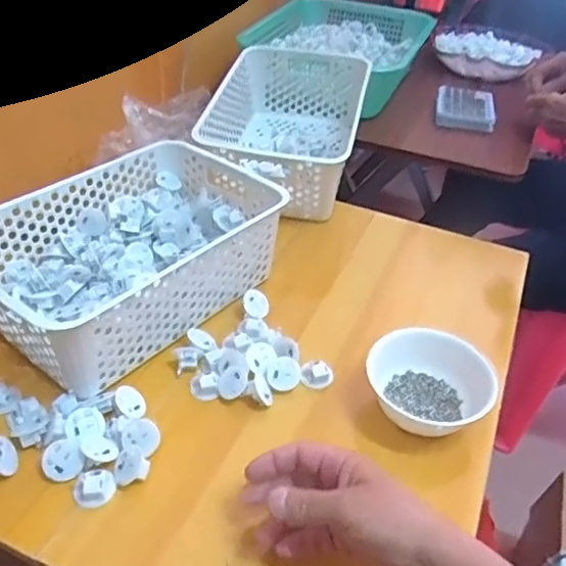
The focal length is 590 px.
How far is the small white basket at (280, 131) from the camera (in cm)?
87.3
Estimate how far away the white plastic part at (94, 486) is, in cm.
48.0
